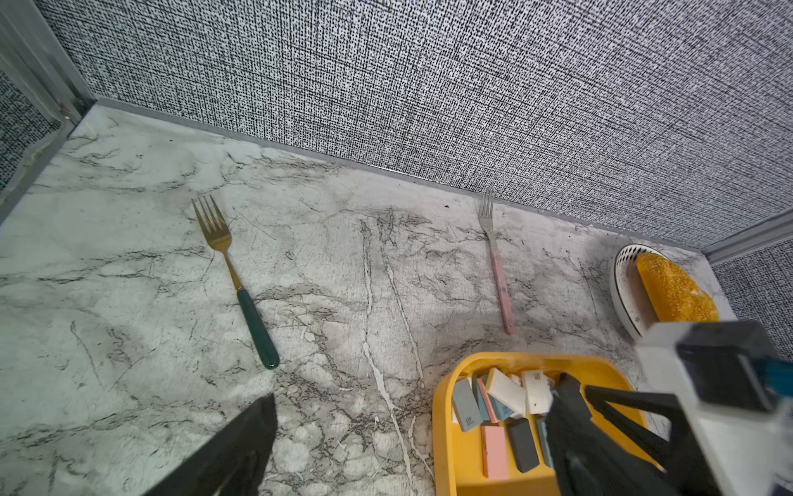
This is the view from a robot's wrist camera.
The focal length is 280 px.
Can you tell me which way the gripper should slide sideways to line up with the pink-handled fork @ [497, 275]? -> right
Determine whether a 0.7 metres forward translation of the gripper moves the fingertips beyond the point level with the pink-handled fork @ [497, 275]. Yes or no? -> yes
Is the green-handled fork @ [240, 283] placed to the left of the hand? Yes or no? -> yes
